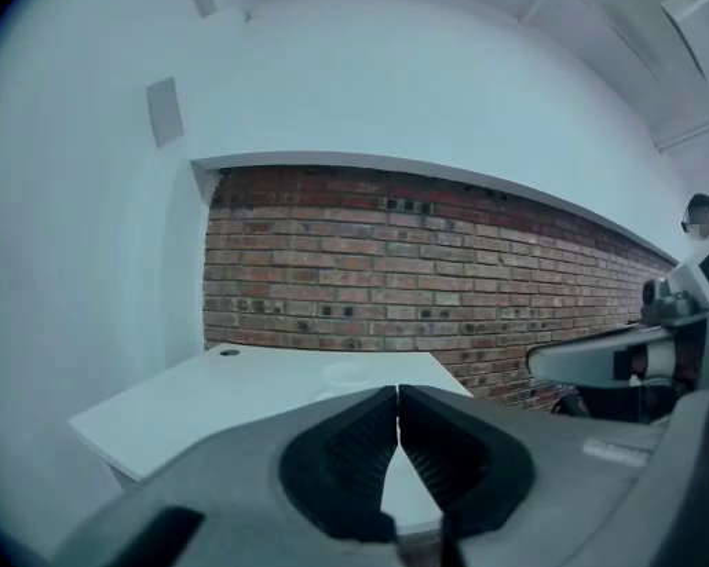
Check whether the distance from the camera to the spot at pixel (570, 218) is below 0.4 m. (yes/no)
No.

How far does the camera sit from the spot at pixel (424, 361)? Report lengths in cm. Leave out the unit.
64.4

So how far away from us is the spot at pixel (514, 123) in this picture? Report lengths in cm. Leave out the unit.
59.0

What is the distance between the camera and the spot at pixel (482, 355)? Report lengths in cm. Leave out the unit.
73.4

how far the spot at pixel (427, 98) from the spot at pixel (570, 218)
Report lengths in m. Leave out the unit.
0.961

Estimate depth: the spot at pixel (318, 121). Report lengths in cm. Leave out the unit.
60.2

